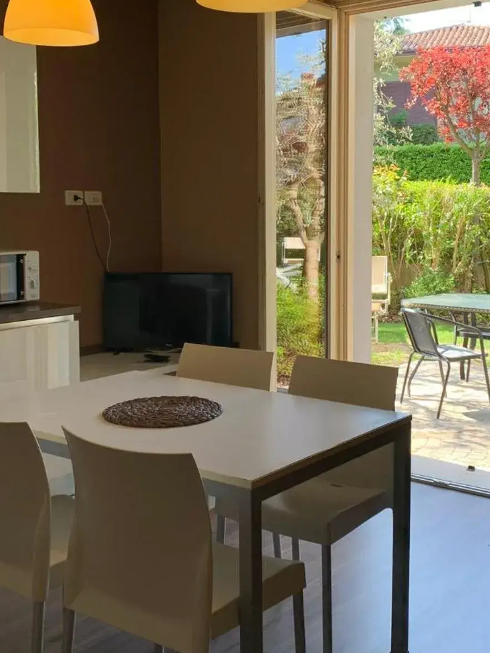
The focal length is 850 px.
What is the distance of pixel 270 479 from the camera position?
6.52ft

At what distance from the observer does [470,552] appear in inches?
132

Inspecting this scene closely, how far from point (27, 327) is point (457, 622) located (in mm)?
2099

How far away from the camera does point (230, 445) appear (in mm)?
2220

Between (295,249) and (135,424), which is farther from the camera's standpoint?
(295,249)

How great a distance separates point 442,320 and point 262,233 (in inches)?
125

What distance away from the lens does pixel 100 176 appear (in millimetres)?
4709

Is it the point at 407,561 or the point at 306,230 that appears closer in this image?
the point at 407,561

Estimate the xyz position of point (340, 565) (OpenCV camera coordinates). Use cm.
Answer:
(36, 90, 326)

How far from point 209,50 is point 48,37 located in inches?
84.9

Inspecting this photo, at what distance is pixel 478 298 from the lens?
20.6 feet

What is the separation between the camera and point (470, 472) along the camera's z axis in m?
4.35

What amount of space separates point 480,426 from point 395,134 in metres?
4.53

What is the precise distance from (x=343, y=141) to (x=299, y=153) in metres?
0.25

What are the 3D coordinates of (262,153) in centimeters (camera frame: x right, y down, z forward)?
(8, -81, 393)

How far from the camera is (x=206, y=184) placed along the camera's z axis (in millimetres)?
4836

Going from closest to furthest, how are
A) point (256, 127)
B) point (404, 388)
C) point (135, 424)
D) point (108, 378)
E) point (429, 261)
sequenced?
point (135, 424)
point (108, 378)
point (256, 127)
point (404, 388)
point (429, 261)

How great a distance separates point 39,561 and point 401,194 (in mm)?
7255

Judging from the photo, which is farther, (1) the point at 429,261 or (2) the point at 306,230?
(1) the point at 429,261

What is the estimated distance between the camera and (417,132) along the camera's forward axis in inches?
359

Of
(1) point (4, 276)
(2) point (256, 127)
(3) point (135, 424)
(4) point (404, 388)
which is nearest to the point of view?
(3) point (135, 424)

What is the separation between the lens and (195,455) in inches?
84.0

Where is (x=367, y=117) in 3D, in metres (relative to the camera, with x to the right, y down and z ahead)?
(0.68, -1.16, 4.64)
